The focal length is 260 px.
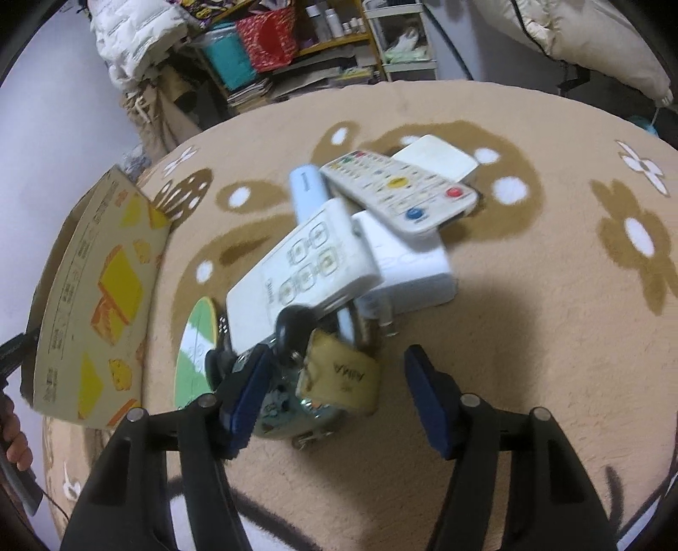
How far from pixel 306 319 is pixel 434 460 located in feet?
0.301

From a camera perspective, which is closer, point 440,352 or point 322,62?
point 440,352

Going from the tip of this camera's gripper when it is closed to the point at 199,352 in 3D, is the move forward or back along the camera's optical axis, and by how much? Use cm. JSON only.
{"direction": "forward", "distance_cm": 2.9}

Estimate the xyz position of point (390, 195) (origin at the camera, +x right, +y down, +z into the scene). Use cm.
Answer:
(2.6, -4.3, 12.4)

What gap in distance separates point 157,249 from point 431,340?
283 mm

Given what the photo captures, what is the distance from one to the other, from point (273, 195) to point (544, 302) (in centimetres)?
22.6

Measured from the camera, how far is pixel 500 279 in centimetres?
12.5

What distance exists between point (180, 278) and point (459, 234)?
0.769 feet

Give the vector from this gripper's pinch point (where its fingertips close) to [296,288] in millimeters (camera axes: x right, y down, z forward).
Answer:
(-21, -33, 1)

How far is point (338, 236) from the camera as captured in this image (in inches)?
4.79

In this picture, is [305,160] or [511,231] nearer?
[511,231]

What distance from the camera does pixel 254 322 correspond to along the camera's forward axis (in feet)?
0.477

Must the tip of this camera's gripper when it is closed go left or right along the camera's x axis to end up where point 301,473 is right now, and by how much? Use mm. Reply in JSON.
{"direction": "left", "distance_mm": 21}

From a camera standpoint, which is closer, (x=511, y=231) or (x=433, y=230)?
(x=433, y=230)

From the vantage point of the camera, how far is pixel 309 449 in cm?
11.8

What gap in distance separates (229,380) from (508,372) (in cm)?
12.4

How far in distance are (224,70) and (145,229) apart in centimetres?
94.9

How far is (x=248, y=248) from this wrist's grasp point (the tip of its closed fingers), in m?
0.122

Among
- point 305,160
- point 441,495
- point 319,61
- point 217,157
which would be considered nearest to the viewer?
point 441,495

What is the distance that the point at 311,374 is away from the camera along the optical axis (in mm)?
95

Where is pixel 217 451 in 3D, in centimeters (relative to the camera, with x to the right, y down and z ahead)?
(-3.4, 4.8, 5.7)

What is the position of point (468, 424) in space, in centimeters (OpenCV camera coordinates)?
(3.8, 4.2, 6.1)

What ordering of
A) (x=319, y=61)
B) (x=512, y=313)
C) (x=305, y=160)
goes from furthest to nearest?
(x=319, y=61) > (x=305, y=160) > (x=512, y=313)

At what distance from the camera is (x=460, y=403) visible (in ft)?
0.225

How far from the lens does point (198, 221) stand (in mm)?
246

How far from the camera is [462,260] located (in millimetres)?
139

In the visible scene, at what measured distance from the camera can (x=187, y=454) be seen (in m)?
0.048
